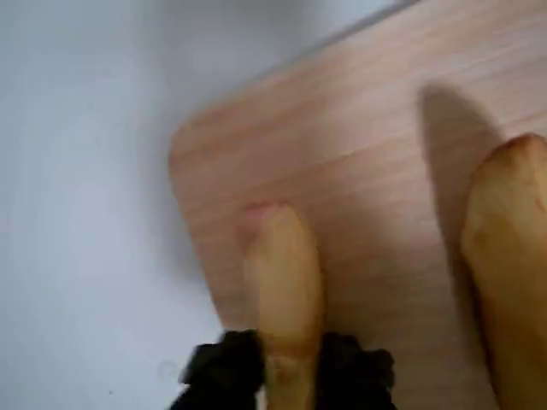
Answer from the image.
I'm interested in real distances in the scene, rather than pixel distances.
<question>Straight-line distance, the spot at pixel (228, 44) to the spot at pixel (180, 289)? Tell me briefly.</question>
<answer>~11.8 cm</answer>
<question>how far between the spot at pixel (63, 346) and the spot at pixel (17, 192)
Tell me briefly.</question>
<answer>Somewhere around 10.2 cm.</answer>
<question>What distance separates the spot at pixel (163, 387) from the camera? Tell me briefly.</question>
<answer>About 16.3 cm.</answer>
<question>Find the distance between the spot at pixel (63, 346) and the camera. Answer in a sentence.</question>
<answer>The spot at pixel (63, 346) sits about 18.9 cm away.</answer>
